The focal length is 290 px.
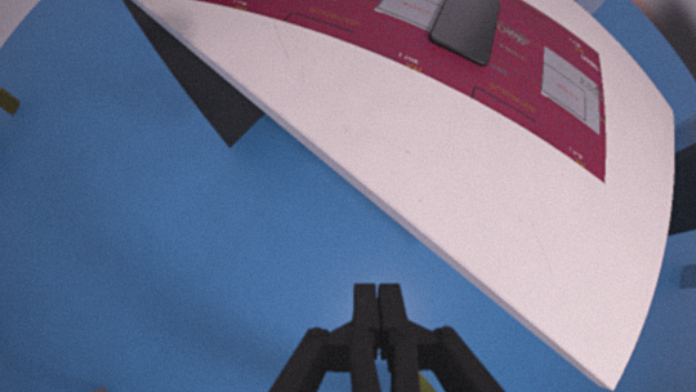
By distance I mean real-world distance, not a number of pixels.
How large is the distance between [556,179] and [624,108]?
0.242 m

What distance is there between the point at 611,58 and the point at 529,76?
265mm

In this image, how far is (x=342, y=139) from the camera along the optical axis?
242 mm

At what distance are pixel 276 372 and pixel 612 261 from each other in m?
1.001

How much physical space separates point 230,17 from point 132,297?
1.131 metres

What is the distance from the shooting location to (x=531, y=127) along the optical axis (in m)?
0.256

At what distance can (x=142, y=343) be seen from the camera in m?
0.840

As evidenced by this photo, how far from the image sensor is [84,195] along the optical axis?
0.961 m

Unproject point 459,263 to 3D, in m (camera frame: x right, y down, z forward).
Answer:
(0.093, 0.057, 0.224)

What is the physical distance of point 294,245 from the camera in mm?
971

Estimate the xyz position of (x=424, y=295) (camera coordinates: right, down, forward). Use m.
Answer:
(0.267, 0.354, 0.948)

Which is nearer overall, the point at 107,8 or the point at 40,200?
the point at 40,200

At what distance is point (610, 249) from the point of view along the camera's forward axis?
0.748 ft

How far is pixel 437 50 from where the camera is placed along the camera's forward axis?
272 mm

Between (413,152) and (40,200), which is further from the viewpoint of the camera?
(40,200)

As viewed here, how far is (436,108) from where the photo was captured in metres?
0.254

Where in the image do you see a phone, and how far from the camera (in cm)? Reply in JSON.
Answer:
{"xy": [467, 23], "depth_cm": 27.7}

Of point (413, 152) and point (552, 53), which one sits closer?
point (413, 152)
